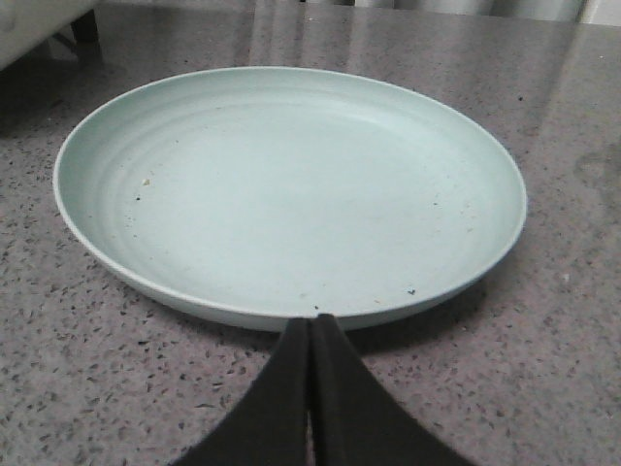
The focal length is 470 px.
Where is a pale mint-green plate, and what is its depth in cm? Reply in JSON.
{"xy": [291, 195], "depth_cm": 23.2}
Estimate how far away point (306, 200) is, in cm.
23.0
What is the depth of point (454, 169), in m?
0.248
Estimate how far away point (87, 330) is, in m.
0.165
